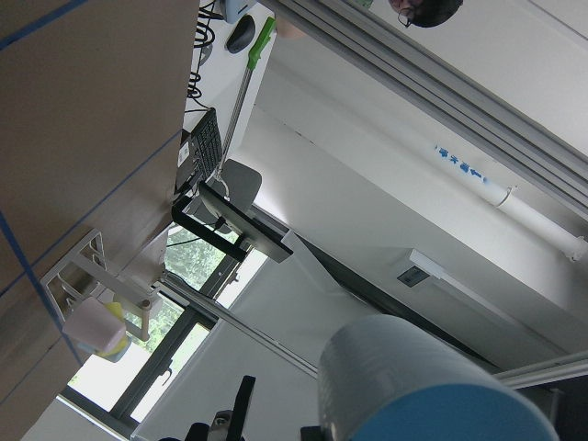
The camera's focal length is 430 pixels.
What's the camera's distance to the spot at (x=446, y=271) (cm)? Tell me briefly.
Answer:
Depth: 274.6 centimeters.
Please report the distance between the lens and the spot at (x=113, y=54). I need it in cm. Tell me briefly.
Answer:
Around 53.7 centimeters.
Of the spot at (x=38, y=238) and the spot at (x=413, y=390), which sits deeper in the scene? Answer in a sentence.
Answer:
It's the spot at (x=38, y=238).
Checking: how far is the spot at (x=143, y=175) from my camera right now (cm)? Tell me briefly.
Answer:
Looks like 85.8 centimeters.
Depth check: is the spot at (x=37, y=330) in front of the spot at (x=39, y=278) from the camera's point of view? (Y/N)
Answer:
N
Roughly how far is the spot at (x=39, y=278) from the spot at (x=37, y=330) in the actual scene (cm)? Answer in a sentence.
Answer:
I get 18.6 centimeters.
